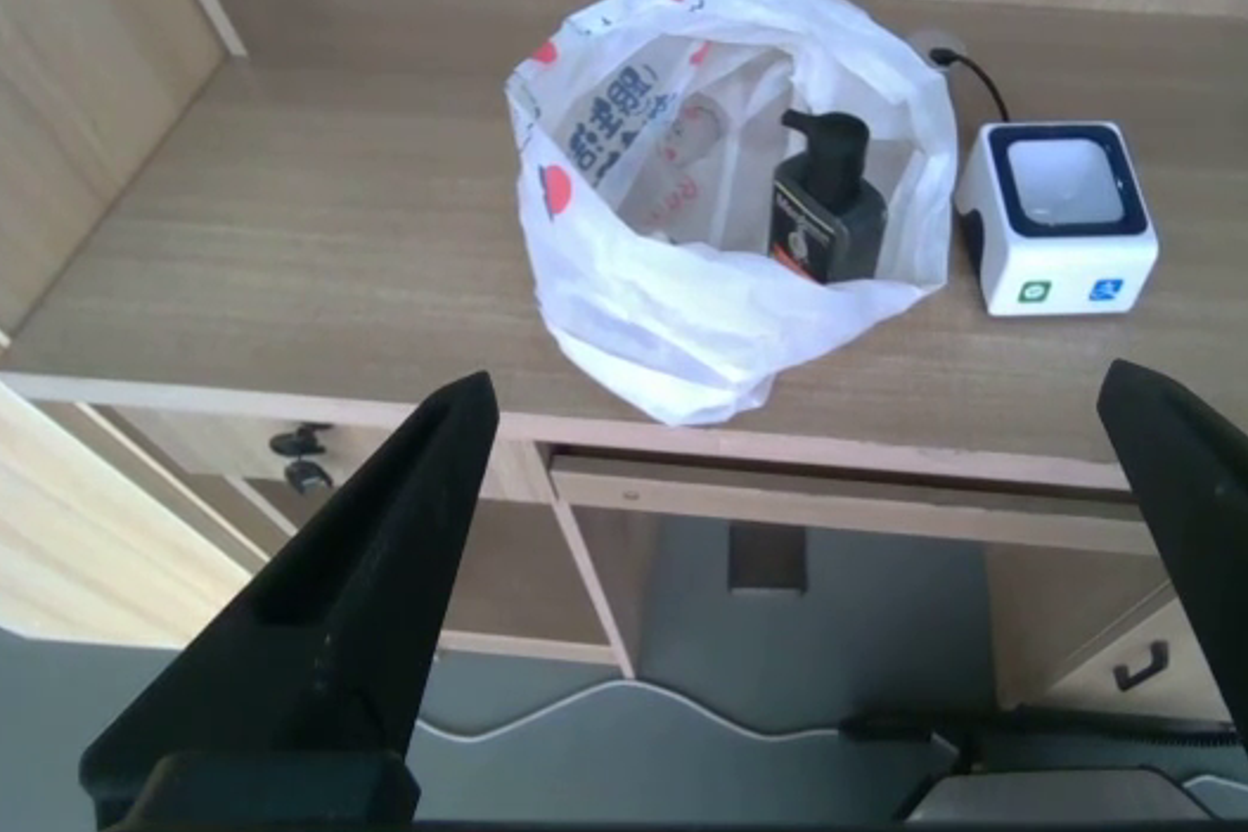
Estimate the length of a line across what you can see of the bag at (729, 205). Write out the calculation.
Real span: about 25.9 cm
Edge pixels: (519, 205), (948, 205)
Apparent span = 948 - 519 = 429 px
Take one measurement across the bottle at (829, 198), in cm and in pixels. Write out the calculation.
Real span: about 8.8 cm
Edge pixels: (822, 283), (837, 115)
Apparent span = sqrt((837 - 822)^2 + (283 - 115)^2) = 169 px
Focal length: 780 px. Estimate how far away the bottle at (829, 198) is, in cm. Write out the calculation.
Distance = focal length * real span / apparent span = 780 * 8.8 / 169 = 40.6 cm
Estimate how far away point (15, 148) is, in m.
0.468
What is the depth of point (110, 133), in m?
0.530
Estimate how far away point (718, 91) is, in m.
0.588
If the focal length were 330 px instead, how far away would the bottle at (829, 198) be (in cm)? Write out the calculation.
Distance = focal length * real span / apparent span = 330 * 8.8 / 169 = 17.2 cm
